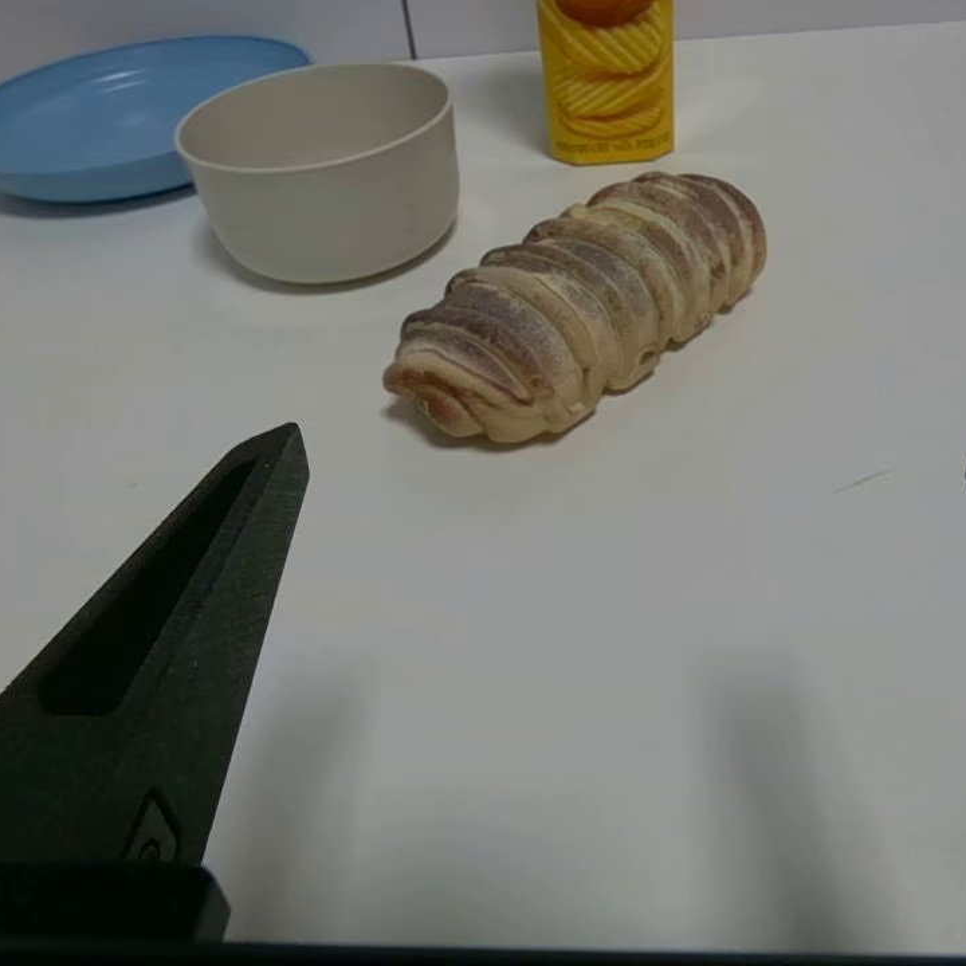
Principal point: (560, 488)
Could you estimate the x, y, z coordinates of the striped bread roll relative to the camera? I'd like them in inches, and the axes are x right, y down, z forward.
(0.2, -2.2, 10.6)
